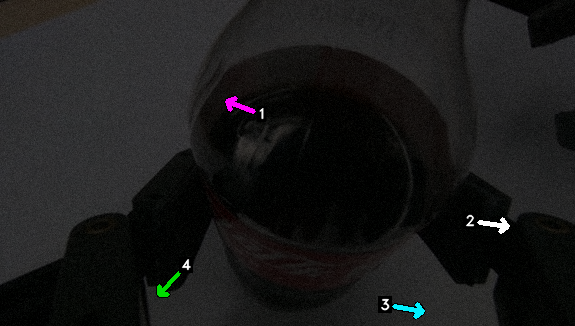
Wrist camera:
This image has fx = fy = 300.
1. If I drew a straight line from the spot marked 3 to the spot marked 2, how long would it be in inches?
3.3
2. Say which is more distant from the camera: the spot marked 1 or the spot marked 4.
spot marked 4
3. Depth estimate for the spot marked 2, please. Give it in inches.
2.9
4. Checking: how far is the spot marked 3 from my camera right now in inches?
5.5
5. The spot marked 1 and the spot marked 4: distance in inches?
4.3
